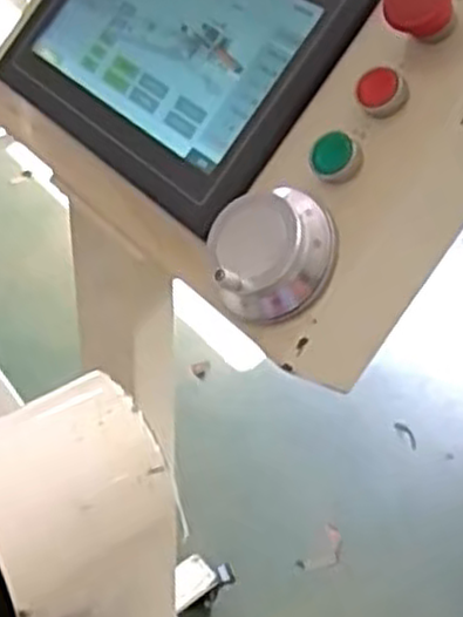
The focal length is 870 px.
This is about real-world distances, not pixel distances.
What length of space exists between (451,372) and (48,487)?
4.925 feet

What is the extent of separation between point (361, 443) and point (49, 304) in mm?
733

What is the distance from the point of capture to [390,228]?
1.487 feet

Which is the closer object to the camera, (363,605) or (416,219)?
(416,219)

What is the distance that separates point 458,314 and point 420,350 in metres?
0.115

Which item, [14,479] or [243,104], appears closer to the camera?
[14,479]

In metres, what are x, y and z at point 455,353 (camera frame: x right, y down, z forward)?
(0.476, 0.093, 1.856)

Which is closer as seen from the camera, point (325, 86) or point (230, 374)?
point (325, 86)

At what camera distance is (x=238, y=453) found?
1623 mm

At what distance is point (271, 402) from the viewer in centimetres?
162.3

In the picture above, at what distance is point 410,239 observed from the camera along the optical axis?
1.540 feet

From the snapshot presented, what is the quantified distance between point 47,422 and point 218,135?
0.610 feet

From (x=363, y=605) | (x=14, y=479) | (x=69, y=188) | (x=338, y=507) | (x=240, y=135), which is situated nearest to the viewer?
(x=14, y=479)

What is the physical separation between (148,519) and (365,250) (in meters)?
0.179

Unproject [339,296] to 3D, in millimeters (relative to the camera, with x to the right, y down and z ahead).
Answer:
(56, -7, 453)

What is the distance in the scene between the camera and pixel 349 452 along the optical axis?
5.185ft

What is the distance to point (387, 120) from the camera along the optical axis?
17.63 inches

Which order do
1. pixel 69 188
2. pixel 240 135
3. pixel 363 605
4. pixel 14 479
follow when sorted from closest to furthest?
pixel 14 479
pixel 240 135
pixel 69 188
pixel 363 605

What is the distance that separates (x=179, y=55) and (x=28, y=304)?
1.420m

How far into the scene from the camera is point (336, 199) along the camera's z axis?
1.506 ft

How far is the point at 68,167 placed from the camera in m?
0.567

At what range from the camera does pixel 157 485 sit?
464 mm

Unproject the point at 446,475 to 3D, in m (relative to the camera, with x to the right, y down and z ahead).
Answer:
(0.365, 0.280, 1.511)
